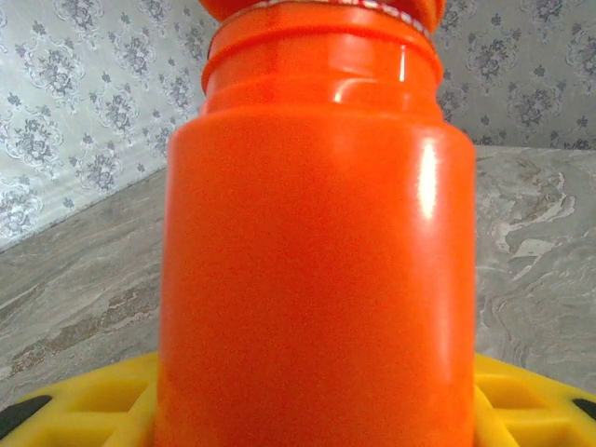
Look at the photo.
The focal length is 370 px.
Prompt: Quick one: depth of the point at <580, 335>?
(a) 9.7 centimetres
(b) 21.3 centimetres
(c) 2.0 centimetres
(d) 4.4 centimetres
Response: b

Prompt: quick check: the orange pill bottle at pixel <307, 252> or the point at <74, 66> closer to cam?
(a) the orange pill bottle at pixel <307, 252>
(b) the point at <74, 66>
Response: a

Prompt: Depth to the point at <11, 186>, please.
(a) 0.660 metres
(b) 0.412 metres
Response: b

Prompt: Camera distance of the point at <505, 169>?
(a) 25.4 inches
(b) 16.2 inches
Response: b

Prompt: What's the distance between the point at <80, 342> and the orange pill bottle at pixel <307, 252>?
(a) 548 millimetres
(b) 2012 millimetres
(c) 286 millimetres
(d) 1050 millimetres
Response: c

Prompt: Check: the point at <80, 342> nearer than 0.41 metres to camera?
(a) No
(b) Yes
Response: b

